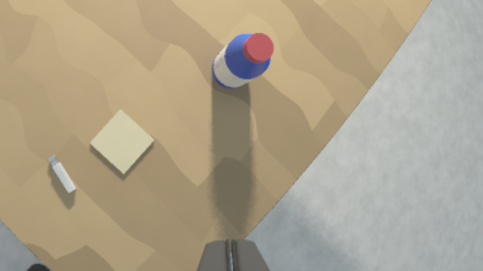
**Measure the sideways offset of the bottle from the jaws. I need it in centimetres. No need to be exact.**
right: 4 centimetres

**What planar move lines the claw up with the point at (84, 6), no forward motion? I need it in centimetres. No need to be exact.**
left: 16 centimetres, up: 1 centimetre

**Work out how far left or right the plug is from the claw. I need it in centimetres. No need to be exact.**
left: 18 centimetres

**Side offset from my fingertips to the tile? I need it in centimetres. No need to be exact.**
left: 10 centimetres

